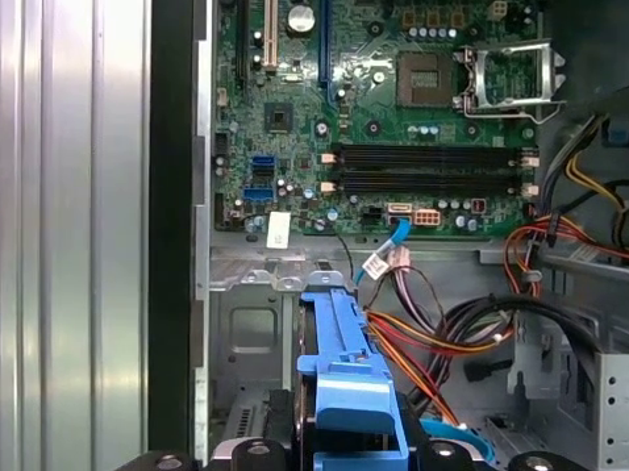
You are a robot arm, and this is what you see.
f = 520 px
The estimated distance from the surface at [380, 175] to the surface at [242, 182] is 4 in.
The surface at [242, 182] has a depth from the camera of 15 in.
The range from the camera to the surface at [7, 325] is 16 in.
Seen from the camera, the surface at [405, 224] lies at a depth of 14 in.
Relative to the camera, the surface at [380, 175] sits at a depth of 15 in.
